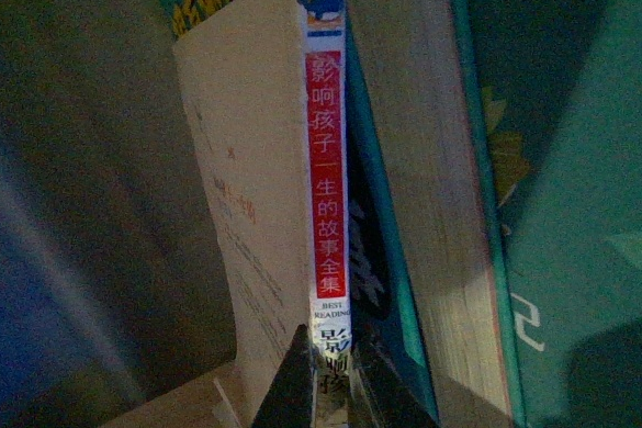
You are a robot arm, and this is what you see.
[request] My camera shows the teal book seen at 565,256; should I move up or down in this frame to point straight at it?
1. up
2. down
[reply] 1. up
[request] In this wrist-cam shot, is the teal book seen at 565,256 on the left or the right side of the fingers?
1. left
2. right
[reply] 2. right
